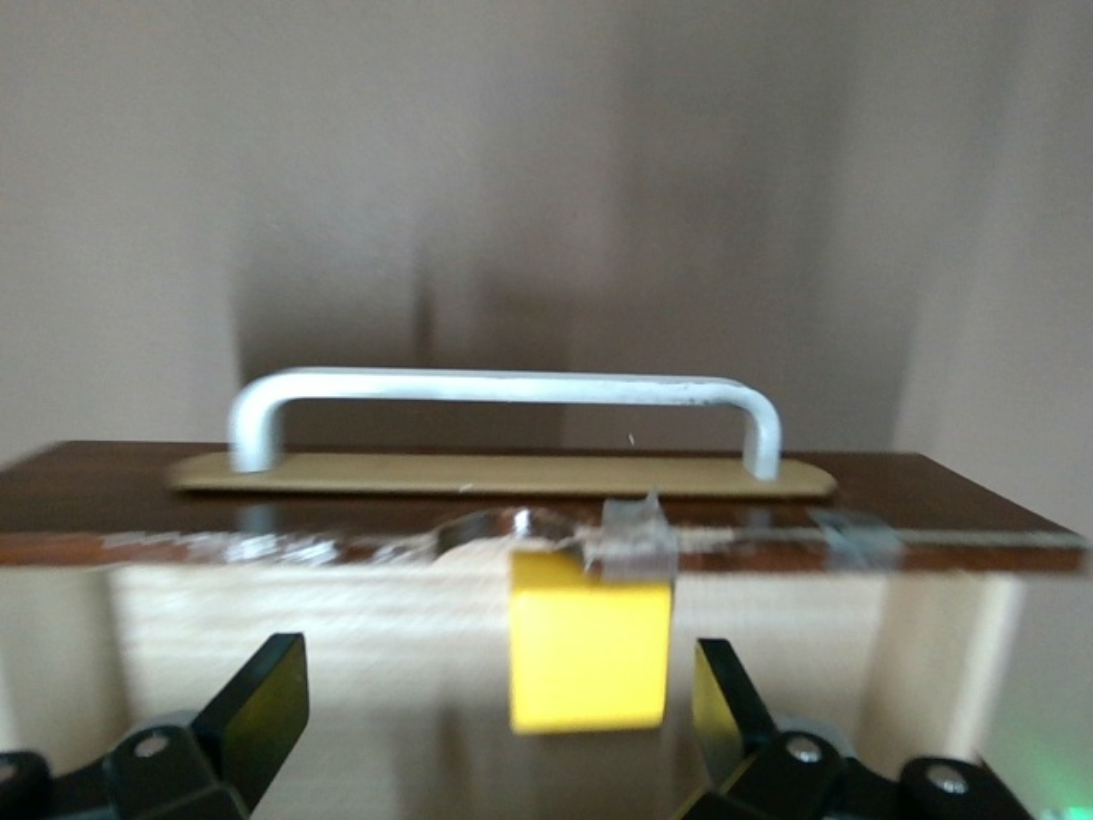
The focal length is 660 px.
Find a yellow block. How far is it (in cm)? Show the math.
Pixel: (586, 639)
Opposite edges: (511, 642), (668, 642)
Apparent span = 668 - 511 = 157 px
Physical span ≈ 5.1 cm
Depth = focal length * physical span / apparent span = 660 * 5.1 / 157 = 21.4 cm
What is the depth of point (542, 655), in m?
0.210
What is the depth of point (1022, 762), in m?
0.454
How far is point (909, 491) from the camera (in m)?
0.225
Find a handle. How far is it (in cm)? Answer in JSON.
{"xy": [251, 426], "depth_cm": 19.9}
